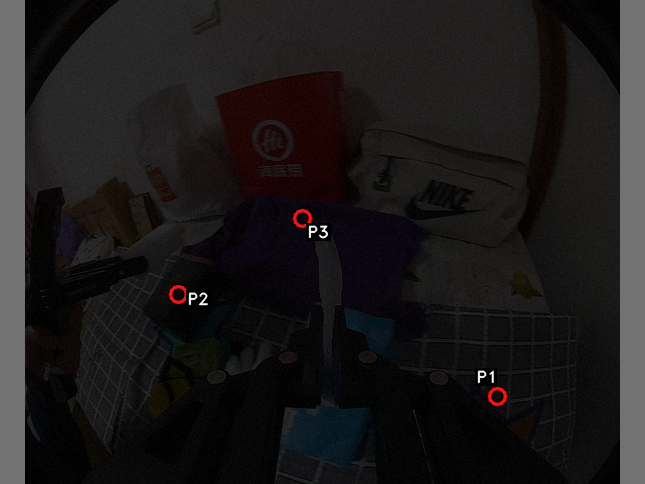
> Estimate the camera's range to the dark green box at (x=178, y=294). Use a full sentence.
From where the picture was taken, the dark green box at (x=178, y=294) is about 262mm away.
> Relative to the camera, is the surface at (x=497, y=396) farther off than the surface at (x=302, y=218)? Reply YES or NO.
NO
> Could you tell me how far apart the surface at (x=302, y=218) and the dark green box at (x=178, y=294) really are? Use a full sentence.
The segment joining the surface at (x=302, y=218) and the dark green box at (x=178, y=294) has a length of 269mm.
